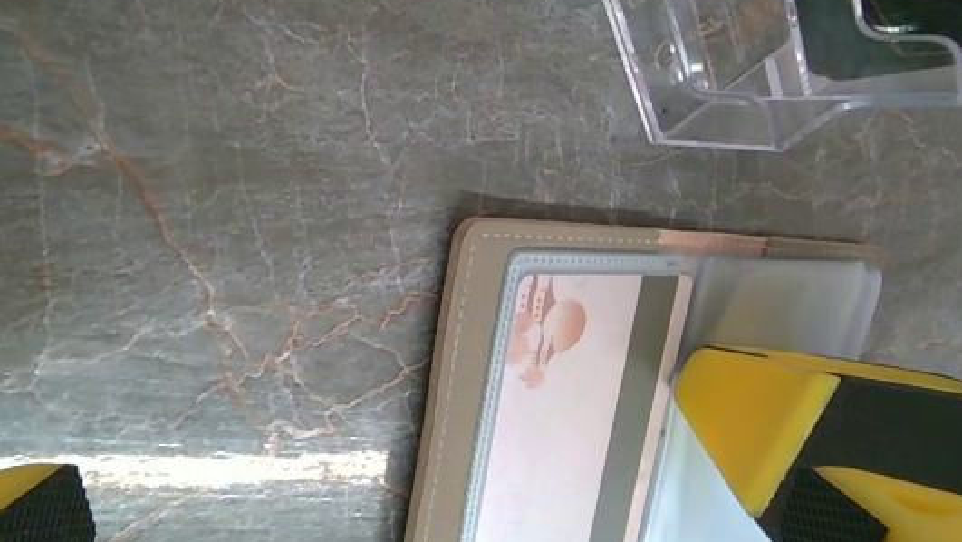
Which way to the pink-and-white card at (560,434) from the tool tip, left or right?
right
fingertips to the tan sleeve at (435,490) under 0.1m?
Yes
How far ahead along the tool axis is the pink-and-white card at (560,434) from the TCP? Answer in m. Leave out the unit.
0.065
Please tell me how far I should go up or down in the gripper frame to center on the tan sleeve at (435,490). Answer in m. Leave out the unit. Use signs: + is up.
-0.049
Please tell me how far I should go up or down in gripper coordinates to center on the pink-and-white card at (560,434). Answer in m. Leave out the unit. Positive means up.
-0.046
